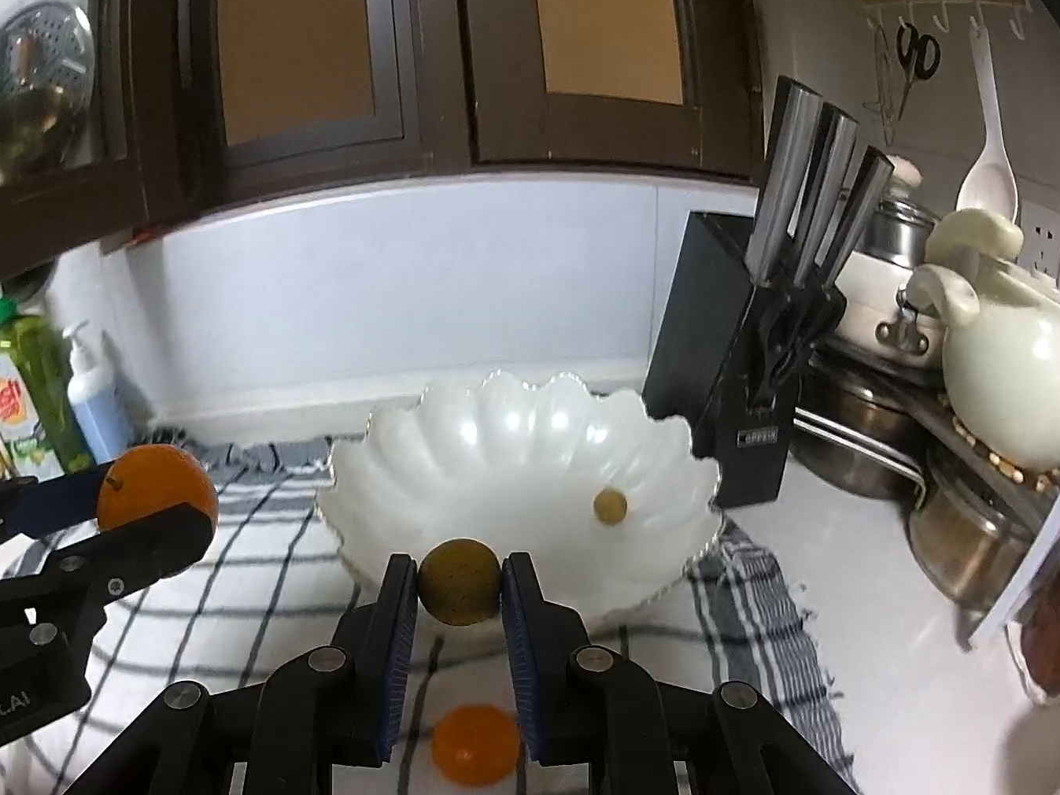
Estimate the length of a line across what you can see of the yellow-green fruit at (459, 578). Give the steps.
Physical span ≈ 2.3 cm
Opposite edges: (459, 538), (459, 626)
Apparent span = 626 - 538 = 88 px
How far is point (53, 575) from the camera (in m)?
0.080
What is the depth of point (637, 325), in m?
0.484
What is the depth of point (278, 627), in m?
0.302
